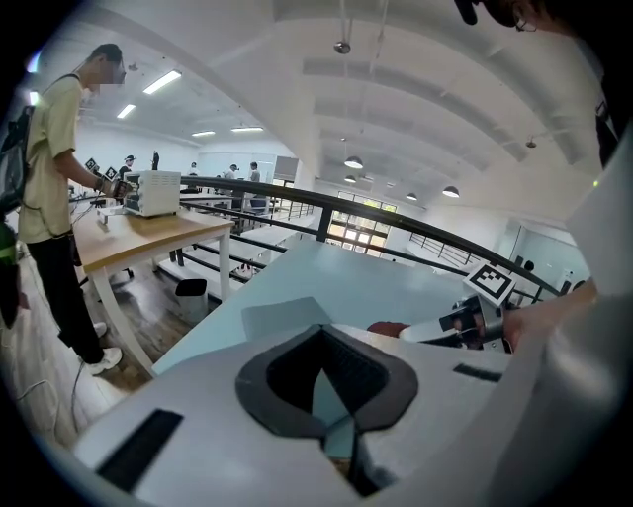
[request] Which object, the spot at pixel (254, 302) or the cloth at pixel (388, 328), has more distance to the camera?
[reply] The spot at pixel (254, 302)
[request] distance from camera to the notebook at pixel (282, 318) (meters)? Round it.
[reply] 0.26 m
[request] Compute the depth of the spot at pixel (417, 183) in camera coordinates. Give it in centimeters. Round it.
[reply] 569 cm
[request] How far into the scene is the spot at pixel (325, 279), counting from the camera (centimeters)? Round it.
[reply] 45 cm
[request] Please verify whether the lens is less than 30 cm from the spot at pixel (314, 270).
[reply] Nope
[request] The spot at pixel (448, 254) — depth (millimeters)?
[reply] 4832 mm
